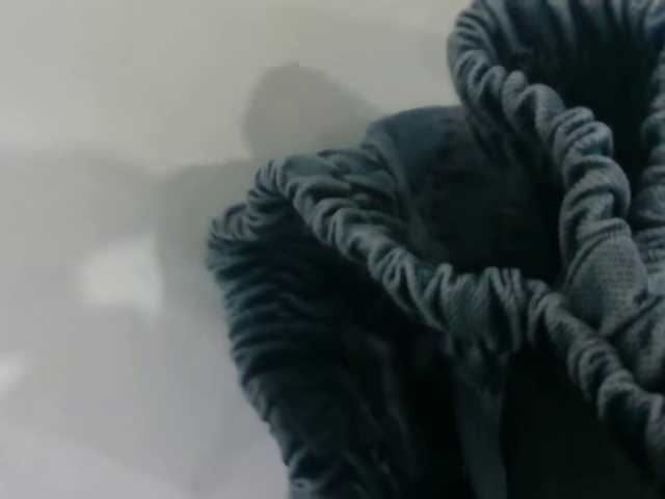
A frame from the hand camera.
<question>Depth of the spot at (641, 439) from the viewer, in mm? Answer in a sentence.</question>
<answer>From where the picture was taken, the spot at (641, 439) is about 97 mm away.</answer>
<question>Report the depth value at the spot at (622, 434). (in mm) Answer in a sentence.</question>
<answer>The estimated depth of the spot at (622, 434) from the camera is 101 mm.</answer>
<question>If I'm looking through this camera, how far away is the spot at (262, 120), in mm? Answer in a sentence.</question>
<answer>The spot at (262, 120) appears at a camera distance of 216 mm.</answer>
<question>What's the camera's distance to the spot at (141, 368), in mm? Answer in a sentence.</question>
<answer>The spot at (141, 368) sits 196 mm from the camera.</answer>
